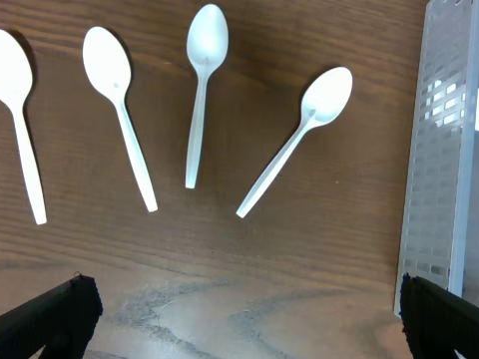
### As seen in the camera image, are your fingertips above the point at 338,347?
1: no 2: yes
2

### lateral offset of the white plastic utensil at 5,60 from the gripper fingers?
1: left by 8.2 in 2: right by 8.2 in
1

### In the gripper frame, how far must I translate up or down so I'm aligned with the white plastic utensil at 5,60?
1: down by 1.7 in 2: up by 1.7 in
2

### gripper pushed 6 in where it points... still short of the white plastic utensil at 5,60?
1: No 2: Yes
2

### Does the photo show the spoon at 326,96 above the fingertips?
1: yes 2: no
1

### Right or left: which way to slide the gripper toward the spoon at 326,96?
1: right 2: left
1

